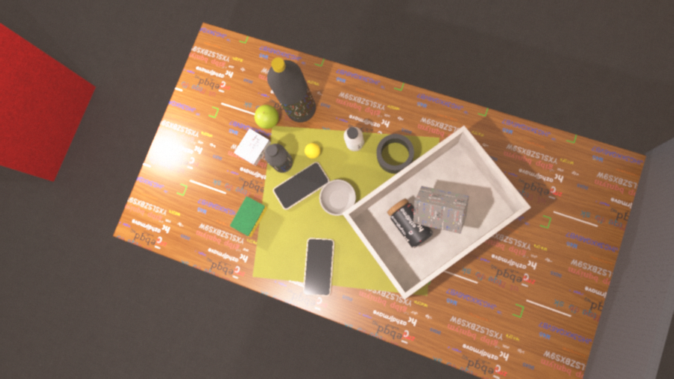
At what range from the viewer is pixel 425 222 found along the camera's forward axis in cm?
135.2

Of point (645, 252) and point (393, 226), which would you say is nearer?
point (645, 252)

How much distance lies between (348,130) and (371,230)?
277 millimetres

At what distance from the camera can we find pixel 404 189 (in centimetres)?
145.9

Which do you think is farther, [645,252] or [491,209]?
[491,209]

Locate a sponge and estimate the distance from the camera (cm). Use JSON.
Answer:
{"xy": [248, 216], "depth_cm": 146.2}

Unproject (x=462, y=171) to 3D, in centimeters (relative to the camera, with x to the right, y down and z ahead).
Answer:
(34.2, -5.0, 145.1)

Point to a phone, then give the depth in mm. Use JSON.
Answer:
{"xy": [318, 267], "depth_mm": 1441}

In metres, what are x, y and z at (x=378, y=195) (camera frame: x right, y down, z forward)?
(0.109, 0.017, 1.393)

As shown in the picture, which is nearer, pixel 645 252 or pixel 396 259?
pixel 645 252

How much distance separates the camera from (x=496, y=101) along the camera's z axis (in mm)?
2386

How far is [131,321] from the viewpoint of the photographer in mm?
2384

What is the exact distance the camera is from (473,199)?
1434 millimetres

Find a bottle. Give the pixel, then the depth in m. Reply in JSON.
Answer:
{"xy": [278, 158], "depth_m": 1.399}

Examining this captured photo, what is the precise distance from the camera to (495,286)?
1391 mm

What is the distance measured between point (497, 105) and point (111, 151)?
5.921 feet

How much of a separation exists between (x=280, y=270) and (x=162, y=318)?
1.16 metres

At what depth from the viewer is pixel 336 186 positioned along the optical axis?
1471 millimetres

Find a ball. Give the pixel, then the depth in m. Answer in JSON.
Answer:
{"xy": [312, 150], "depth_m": 1.466}

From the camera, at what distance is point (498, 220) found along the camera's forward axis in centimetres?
141.7

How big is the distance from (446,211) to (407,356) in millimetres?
1129
